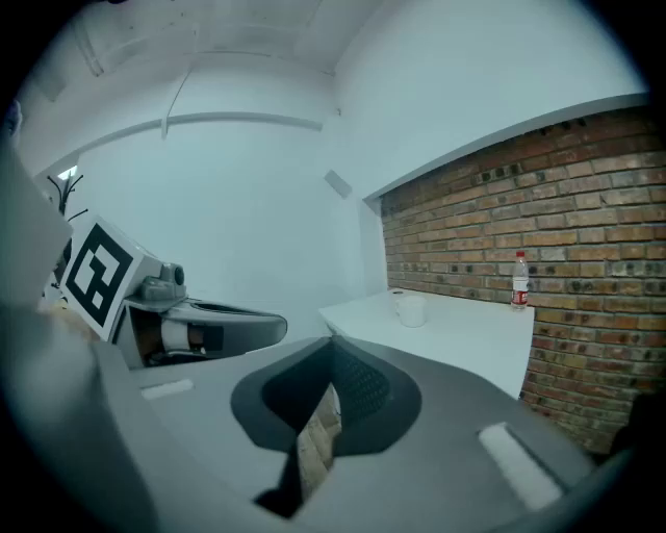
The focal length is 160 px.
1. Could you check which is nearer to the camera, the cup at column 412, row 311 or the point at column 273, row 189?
cup at column 412, row 311
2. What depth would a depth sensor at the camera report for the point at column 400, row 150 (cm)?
69.7
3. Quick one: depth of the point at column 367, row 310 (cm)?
72.3
